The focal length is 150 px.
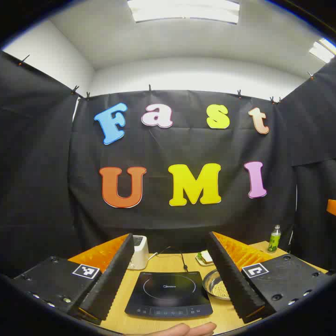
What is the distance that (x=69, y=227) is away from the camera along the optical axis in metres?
0.752

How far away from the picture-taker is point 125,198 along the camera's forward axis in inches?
34.75

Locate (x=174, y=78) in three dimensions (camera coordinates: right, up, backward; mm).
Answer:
(75, 1214, -1474)

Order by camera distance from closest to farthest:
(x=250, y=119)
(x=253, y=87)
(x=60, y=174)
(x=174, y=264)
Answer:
1. (x=174, y=264)
2. (x=60, y=174)
3. (x=250, y=119)
4. (x=253, y=87)

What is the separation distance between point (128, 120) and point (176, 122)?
1.085 feet

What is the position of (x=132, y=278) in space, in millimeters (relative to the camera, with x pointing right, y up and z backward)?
(-164, -550, -471)

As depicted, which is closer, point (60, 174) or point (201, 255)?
point (201, 255)

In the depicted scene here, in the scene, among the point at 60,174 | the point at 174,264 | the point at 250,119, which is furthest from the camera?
the point at 250,119

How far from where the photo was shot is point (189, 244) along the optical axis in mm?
827

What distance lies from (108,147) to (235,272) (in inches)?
39.62

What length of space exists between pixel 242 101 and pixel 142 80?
119.1 centimetres

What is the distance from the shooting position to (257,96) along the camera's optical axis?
106.5 cm

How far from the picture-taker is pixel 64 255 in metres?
0.616

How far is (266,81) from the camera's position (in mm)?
1206

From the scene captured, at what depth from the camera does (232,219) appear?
86.3 cm

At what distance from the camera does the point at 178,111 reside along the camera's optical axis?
0.981 meters

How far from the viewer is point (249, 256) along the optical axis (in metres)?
0.083

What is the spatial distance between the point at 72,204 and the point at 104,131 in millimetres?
622

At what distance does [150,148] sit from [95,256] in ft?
2.892

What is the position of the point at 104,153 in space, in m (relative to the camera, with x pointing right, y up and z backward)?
(-0.424, 0.113, -0.934)

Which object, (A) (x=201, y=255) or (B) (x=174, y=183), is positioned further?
(B) (x=174, y=183)

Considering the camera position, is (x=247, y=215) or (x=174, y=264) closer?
(x=174, y=264)

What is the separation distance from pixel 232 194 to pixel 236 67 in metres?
1.687
